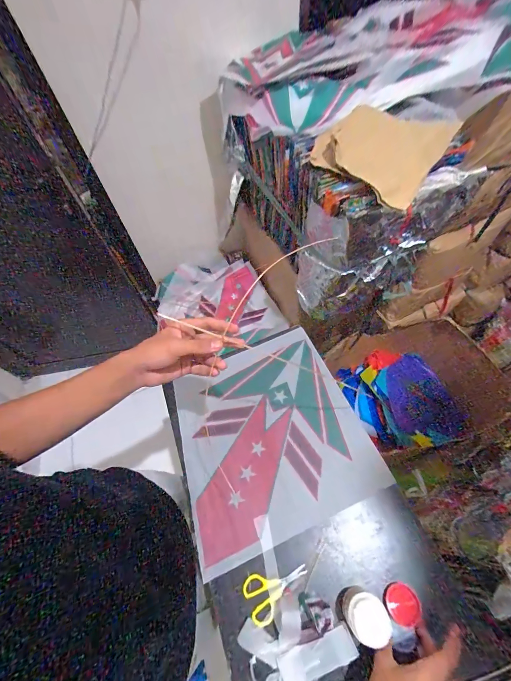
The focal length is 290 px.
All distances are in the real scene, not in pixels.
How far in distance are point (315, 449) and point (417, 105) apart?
782mm

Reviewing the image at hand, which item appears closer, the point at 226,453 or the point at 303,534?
the point at 303,534

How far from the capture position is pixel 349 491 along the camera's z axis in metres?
0.576

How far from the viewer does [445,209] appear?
639 millimetres

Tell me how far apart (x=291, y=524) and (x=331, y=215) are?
62.9 centimetres

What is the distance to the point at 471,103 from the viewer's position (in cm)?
57.5

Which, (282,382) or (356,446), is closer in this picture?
(356,446)

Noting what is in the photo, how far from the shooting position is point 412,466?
3.414 ft

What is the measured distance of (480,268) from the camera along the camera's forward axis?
1092mm

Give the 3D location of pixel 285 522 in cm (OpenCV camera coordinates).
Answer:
(5.8, 35.1, 55.4)

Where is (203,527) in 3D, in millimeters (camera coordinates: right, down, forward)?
(-102, 366, 567)

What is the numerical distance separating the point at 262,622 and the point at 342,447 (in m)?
0.327

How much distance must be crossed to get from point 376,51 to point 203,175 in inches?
22.70

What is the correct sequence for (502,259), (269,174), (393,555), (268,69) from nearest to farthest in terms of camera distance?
(393,555), (268,69), (269,174), (502,259)

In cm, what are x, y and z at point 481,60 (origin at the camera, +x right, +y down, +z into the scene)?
(46.0, -57.1, 56.9)

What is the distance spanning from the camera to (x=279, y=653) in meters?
0.452

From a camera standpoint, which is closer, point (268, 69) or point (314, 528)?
point (314, 528)

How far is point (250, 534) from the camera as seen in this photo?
550 millimetres

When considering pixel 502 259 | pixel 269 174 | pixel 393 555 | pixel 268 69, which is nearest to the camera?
pixel 393 555

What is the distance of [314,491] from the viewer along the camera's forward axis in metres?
0.578

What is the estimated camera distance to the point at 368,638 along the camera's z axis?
16.22 inches

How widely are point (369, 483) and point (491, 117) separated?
2.649 ft

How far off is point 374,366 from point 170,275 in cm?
102.4
